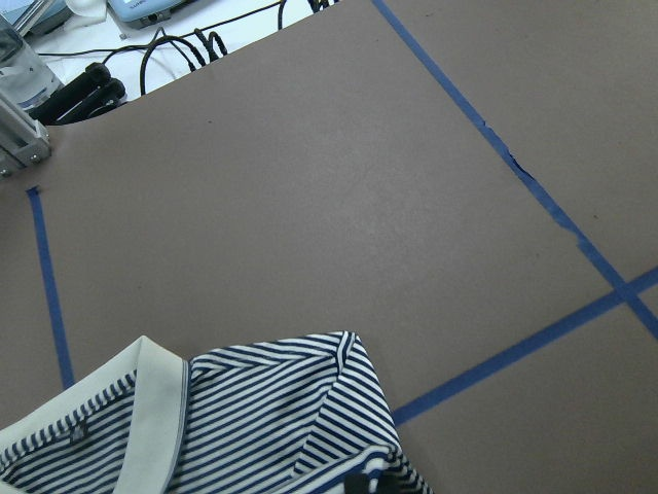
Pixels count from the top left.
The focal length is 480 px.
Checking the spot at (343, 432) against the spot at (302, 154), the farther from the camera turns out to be the spot at (302, 154).
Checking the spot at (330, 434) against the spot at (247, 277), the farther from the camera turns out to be the spot at (247, 277).
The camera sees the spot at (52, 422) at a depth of 0.350 m.
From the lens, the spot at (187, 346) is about 0.367 m away.
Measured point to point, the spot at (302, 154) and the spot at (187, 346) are 0.193 m apart.
